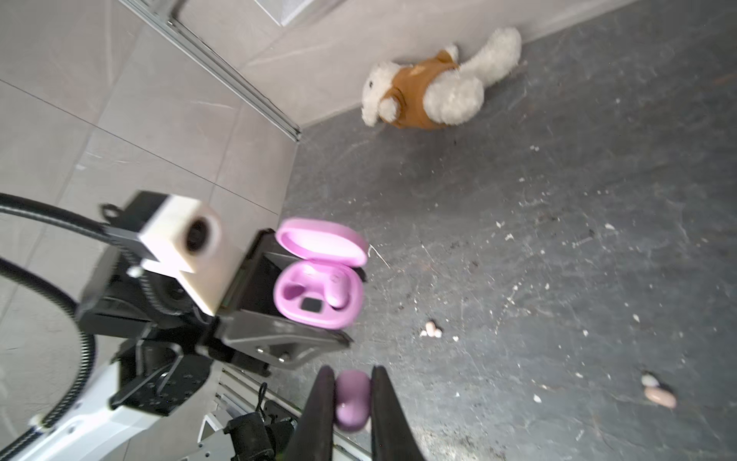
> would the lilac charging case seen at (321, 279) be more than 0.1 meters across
no
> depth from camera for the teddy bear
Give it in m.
0.448
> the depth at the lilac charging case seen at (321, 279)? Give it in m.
0.170
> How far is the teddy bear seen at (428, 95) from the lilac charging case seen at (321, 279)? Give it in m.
0.405
